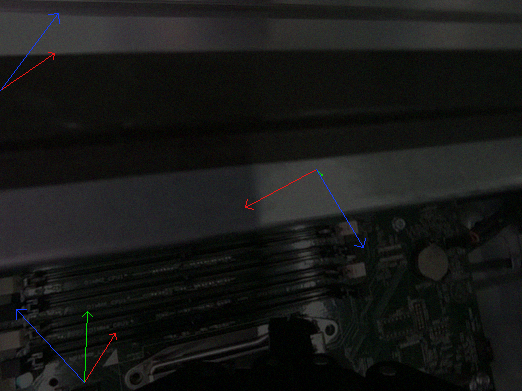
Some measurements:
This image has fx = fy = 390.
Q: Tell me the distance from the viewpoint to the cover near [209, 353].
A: 0.18m
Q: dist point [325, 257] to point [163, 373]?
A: 0.09m
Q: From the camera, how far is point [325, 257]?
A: 0.20m
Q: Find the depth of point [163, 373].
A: 0.17m
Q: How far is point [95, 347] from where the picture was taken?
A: 0.17m
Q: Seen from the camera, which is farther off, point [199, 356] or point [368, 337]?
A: point [368, 337]
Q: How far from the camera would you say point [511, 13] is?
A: 0.29m
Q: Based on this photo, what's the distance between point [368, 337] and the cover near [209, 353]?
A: 0.08m
